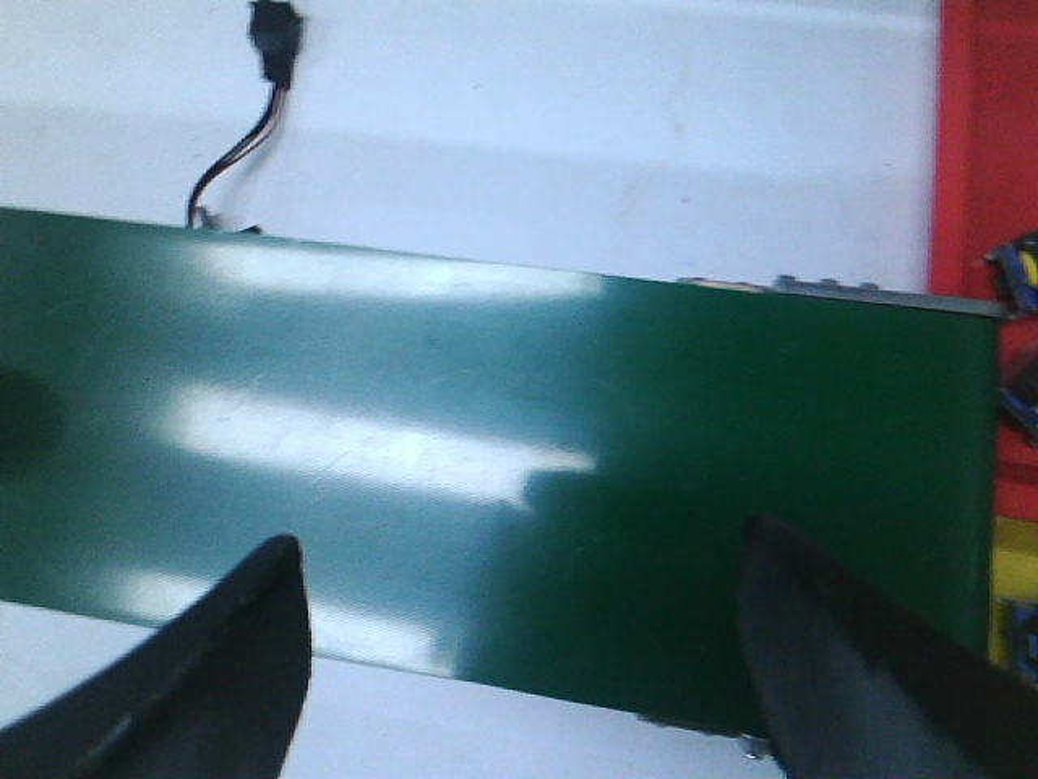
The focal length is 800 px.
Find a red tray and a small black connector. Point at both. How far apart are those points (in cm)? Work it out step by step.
Red tray: pixel (985, 203), depth ≈ 34.6 cm
Small black connector: pixel (276, 28), depth ≈ 37.4 cm
Gap across the image ≈ 32.4 cm
Depth gap = 37.4 − 34.6 = 2.8 cm
Straight-line distance = √(gap across the image² + depth gap²) = √(32.4² + 2.8²) = 32.5 cm
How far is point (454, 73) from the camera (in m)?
0.38
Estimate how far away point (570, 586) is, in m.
0.27
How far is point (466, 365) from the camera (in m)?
0.29
